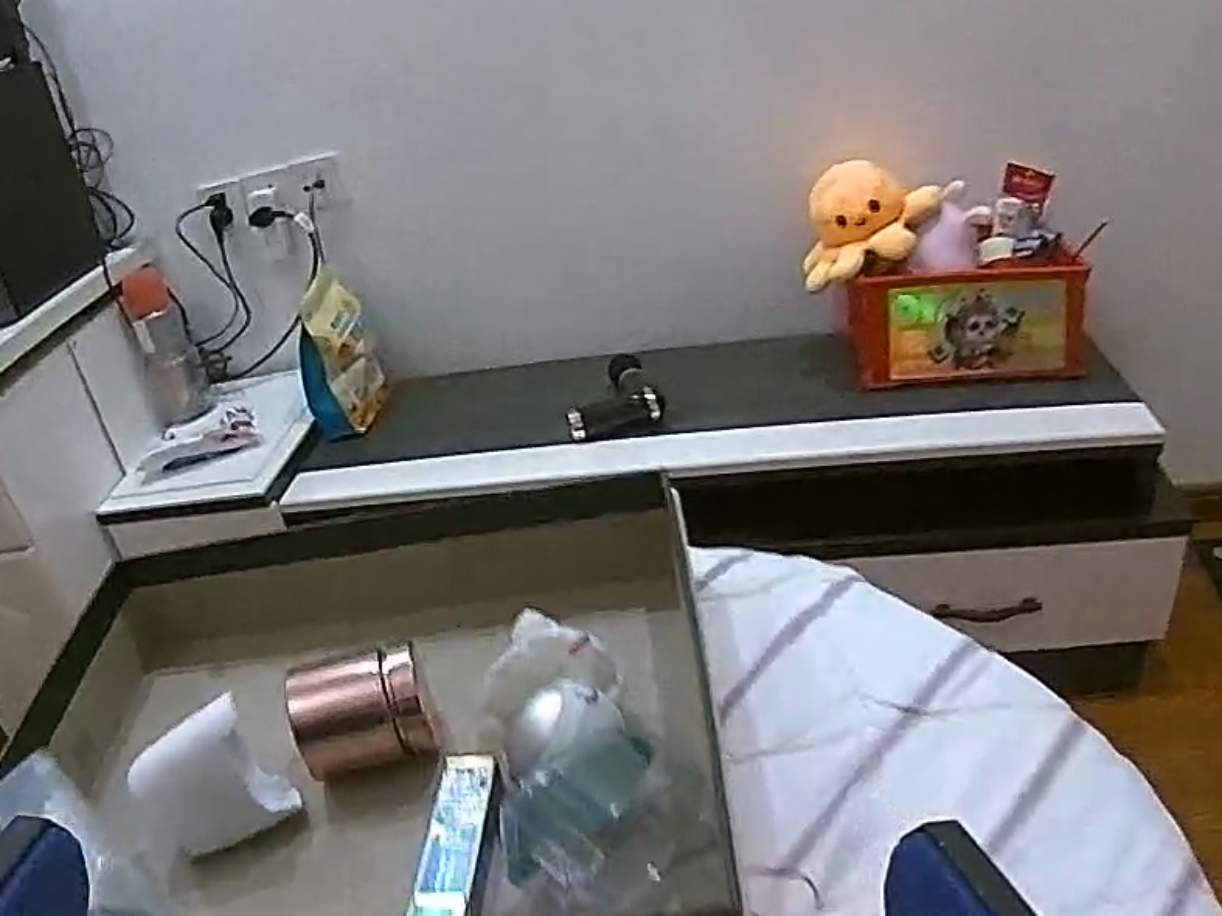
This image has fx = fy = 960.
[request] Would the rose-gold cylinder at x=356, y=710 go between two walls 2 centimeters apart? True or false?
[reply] false
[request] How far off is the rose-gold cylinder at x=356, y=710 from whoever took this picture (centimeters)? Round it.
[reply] approx. 36 centimeters
